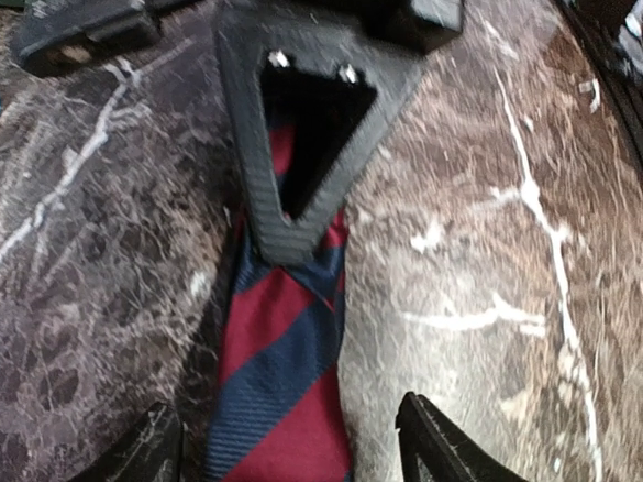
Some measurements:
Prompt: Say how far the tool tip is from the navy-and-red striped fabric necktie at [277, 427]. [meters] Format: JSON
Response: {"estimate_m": 0.006}

